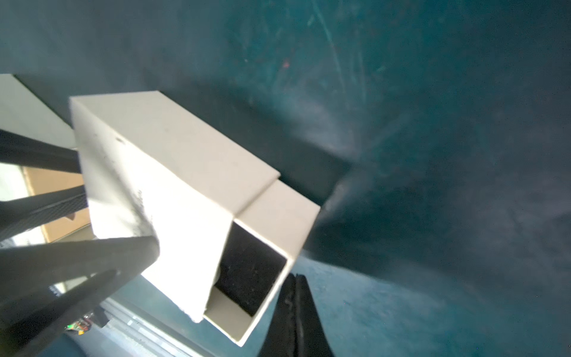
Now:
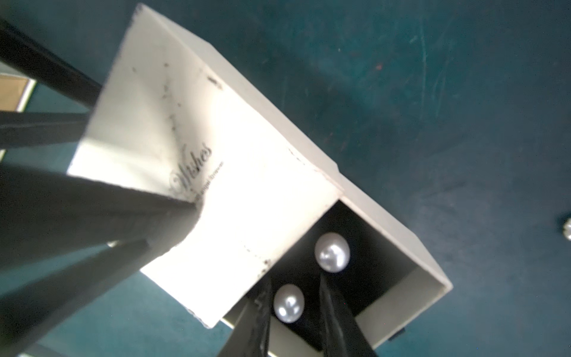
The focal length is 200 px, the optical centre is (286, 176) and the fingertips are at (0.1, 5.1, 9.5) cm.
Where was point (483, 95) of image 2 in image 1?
[414, 55]
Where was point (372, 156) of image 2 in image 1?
[310, 159]
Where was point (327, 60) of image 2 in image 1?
[241, 74]
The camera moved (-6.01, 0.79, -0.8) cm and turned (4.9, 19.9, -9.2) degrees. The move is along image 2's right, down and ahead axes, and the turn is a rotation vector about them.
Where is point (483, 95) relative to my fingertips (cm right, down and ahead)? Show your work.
Match in image 1: (414, 55)
Lens distortion: small
With the camera's turn undone = (414, 55) rotated by (-4.9, -19.9, 9.2) degrees = (341, 105)
Shift in x = 341 − 483 = -142 px
Pixels from centre = 341 − 286 = 55 px
Depth = (focal length × move right − pixels from centre × move ahead) / shift = (200 × (-6.01) − 55 × (-0.8)) / (-142) = (-1202 − (-44)) / (-142) = -1158 / (-142) = 8.2 cm
Right of the camera ≈ 8.1 cm
Down from the camera ≈ -3.1 cm
From the fingertips = (right, down, depth) − fingertips = (8.1, -3.1, 8.2) − (0.1, 5.1, 9.5) = (8.0, -8.2, -1.3) cm
If I closed now, would that point be between the fingertips? no
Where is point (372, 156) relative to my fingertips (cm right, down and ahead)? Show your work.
Match in image 1: (310, 159)
Lens distortion: small
With the camera's turn undone = (310, 159) rotated by (-4.9, -19.9, 9.2) degrees = (241, 175)
Shift in x = 241 − 372 = -131 px
Pixels from centre = 241 − 286 = -45 px
Depth = (focal length × move right − pixels from centre × move ahead) / shift = (200 × (-6.01) − (-45) × (-0.8)) / (-131) = (-1202 − 36) / (-131) = -1238 / (-131) = 9.5 cm
Right of the camera = (x − centre x) × depth / focal length = (372 − 286) × 9.5 / 200 = 4.1 cm
Down from the camera = (y − centre y) × depth / focal length = (156 − 176) × 9.5 / 200 = -0.9 cm
From the fingertips = (right, down, depth) − fingertips = (4.1, -0.9, 9.5) − (0.1, 5.1, 9.5) = (4.0, -6.0, 0.0) cm
If I closed now, would that point be between the fingertips? no
